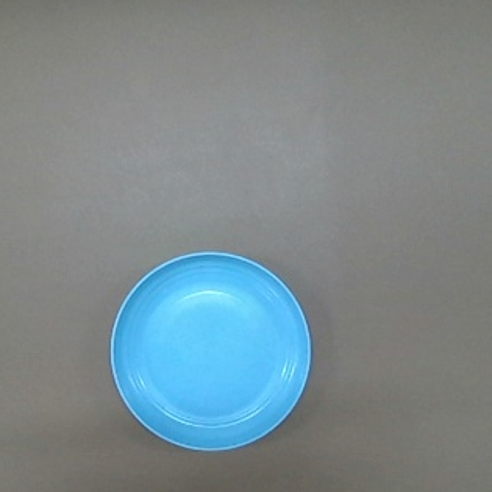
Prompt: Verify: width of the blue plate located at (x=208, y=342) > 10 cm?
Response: Yes

